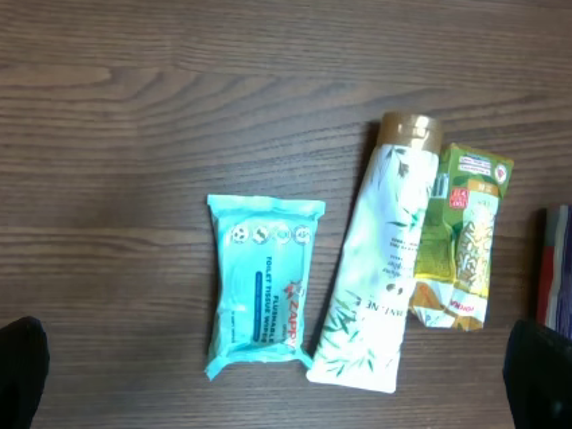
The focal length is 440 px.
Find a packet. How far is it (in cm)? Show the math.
Location: (264, 226)
Edges: (265, 361), (266, 198)
Size in the image = √((266 - 265)² + (361 - 198)²) = 163 px
Physical size ≈ 11.6 cm
Distance from the camera = focal length × physical size / size in the image = 440 × 11.6 / 163 = 31.3 cm
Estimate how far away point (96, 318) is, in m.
0.319
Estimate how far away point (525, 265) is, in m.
0.372
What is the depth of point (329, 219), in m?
0.350
